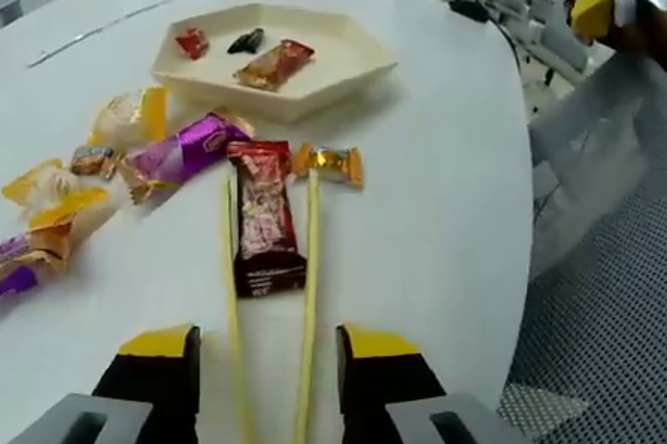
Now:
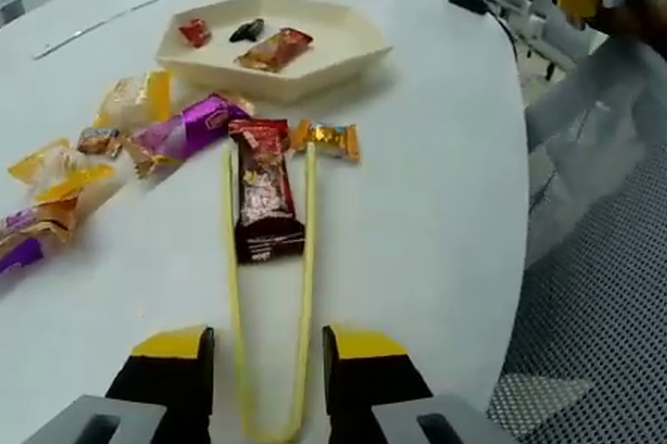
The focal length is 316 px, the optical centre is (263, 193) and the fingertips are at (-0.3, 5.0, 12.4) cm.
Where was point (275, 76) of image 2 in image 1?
[274, 96]
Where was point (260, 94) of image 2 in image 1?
[259, 113]
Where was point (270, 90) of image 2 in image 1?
[270, 109]
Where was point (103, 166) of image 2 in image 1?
[97, 189]
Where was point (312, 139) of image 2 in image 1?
[314, 164]
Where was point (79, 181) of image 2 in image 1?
[73, 205]
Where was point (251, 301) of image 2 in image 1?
[251, 336]
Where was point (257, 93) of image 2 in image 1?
[256, 111]
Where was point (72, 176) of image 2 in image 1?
[65, 200]
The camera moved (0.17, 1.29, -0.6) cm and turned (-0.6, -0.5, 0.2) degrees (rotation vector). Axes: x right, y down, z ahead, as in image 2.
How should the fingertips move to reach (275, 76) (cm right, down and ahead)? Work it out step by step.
In image 1: (274, 96)
Lens distortion: too large to triangulate
Depth ~ 19.3 cm
Right of the camera ~ 0.7 cm
Down from the camera ~ -7.5 cm
Offset = (right, down, depth) - fingertips = (0.7, -7.5, 19.3) - (-0.3, 5.0, 12.4) = (1.0, -12.5, 6.9) cm
Between the fingers? no
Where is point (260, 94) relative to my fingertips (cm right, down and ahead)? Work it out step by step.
In image 1: (259, 113)
Lens distortion: too large to triangulate
Depth ~ 22.0 cm
Right of the camera ~ -0.2 cm
Down from the camera ~ -7.1 cm
Offset = (right, down, depth) - fingertips = (-0.2, -7.1, 22.0) - (-0.3, 5.0, 12.4) = (0.1, -12.1, 9.6) cm
Between the fingers? no
